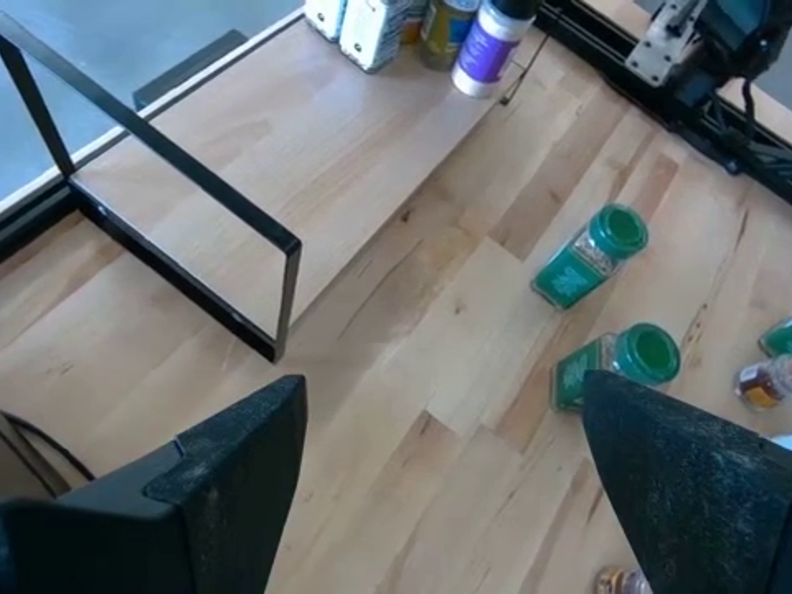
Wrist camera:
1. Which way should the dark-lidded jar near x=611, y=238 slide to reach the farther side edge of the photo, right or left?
left
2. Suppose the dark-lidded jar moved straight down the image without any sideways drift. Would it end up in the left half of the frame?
no
